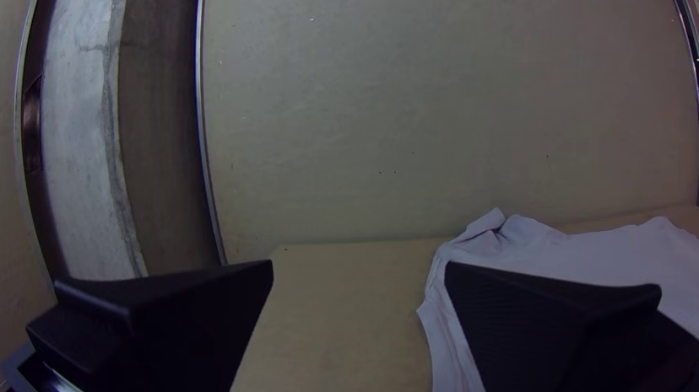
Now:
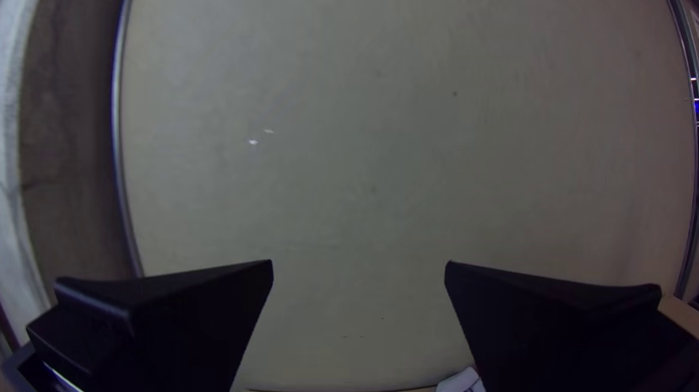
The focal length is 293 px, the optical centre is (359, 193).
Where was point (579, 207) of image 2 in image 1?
[572, 69]
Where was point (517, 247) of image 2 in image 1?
[520, 89]
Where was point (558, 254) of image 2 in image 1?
[560, 105]
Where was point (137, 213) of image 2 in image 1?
[206, 67]
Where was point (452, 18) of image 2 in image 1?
out of view
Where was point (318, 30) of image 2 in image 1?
out of view
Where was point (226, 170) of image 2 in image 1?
[288, 24]
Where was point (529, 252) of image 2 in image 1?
[532, 96]
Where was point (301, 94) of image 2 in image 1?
out of view
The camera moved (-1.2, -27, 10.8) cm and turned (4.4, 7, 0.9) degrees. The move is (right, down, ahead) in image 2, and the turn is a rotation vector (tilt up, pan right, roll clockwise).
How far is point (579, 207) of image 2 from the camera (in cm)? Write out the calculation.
Match in image 1: (572, 69)
Lens distortion: too large to triangulate
Depth ≈ 43.9 cm
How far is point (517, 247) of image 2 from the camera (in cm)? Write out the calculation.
Match in image 1: (520, 89)
Lens distortion: too large to triangulate
Depth ≈ 44.6 cm
